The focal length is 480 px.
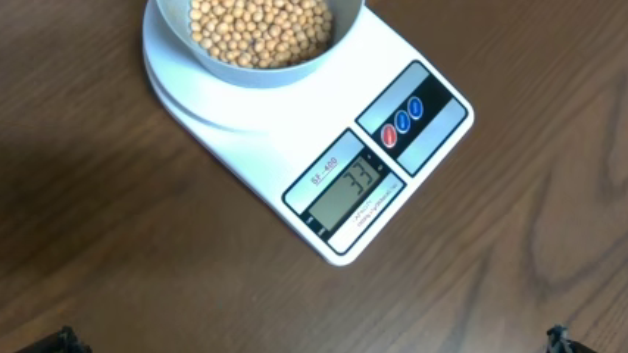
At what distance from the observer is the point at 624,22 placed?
1.322 ft

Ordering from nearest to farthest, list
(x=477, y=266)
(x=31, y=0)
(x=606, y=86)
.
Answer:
(x=477, y=266) < (x=31, y=0) < (x=606, y=86)

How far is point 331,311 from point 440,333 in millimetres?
74

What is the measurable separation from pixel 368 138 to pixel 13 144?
0.774 ft

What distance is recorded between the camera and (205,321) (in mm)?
299

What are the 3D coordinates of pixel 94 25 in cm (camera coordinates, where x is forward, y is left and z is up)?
(34.9, 15.8, 10.8)

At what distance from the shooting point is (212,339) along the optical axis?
0.296m

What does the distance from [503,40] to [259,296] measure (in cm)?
27.5

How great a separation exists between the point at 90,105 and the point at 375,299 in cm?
23.5

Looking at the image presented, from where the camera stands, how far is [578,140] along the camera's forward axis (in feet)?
1.199

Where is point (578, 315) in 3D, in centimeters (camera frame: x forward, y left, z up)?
(32.6, -18.5, -9.7)

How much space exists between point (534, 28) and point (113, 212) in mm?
351

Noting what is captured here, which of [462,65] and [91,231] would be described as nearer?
[91,231]

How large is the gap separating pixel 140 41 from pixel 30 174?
119 mm

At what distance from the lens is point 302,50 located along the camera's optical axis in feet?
0.990

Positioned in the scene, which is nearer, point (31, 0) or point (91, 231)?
point (91, 231)

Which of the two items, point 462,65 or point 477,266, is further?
point 462,65

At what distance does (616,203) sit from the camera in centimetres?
35.4

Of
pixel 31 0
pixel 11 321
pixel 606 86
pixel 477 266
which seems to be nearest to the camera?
pixel 11 321

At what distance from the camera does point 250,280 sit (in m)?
0.309

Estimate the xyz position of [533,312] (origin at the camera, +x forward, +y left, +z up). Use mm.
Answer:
(323, -151, -94)

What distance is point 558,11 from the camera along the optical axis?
0.399m

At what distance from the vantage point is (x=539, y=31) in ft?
1.280
